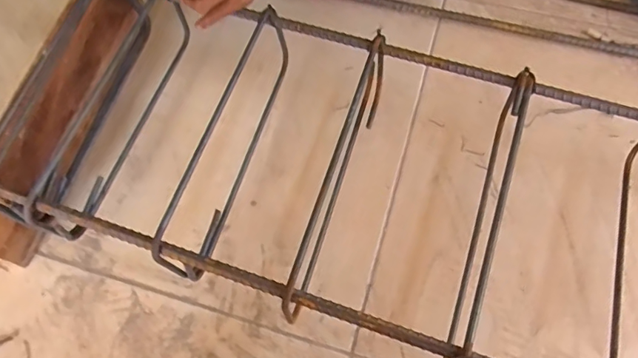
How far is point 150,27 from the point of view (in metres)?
0.658

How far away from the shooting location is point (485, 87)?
623 millimetres

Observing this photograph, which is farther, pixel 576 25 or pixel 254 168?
pixel 576 25

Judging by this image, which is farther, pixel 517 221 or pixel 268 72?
pixel 268 72

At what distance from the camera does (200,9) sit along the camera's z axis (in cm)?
51.4

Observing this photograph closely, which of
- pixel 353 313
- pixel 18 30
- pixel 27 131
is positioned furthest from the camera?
pixel 18 30

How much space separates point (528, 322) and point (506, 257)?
0.071m

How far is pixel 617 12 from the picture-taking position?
658mm

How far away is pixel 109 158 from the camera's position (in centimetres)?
60.2

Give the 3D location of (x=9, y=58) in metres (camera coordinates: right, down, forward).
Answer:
(-0.456, -0.177, 0.701)

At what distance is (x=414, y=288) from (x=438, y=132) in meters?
0.201

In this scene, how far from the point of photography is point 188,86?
647 mm

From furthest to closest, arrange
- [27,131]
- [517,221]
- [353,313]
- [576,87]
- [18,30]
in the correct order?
[18,30] → [576,87] → [517,221] → [27,131] → [353,313]

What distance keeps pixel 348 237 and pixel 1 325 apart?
397mm

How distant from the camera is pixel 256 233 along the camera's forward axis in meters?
0.557

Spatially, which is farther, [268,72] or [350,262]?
[268,72]

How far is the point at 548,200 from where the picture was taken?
55.9 cm

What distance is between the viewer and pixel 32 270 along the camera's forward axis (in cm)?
55.3

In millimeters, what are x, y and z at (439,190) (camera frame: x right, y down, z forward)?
(144, 14, 571)

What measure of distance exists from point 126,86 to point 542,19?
57.7 centimetres

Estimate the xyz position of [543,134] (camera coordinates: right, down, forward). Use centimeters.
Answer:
(28.0, -5.6, 59.3)

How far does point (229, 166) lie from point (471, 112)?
315 millimetres
